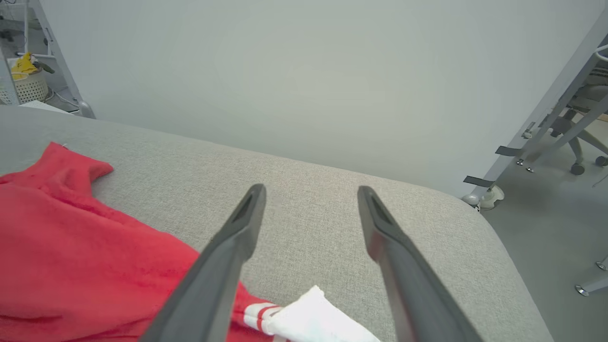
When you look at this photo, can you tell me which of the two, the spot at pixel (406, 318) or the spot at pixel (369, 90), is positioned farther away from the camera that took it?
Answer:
The spot at pixel (369, 90)
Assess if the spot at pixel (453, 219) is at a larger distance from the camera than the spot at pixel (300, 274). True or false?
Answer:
True
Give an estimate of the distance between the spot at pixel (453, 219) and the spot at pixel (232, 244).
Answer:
Approx. 37.3 cm
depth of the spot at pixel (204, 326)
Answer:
Approx. 5.5 cm
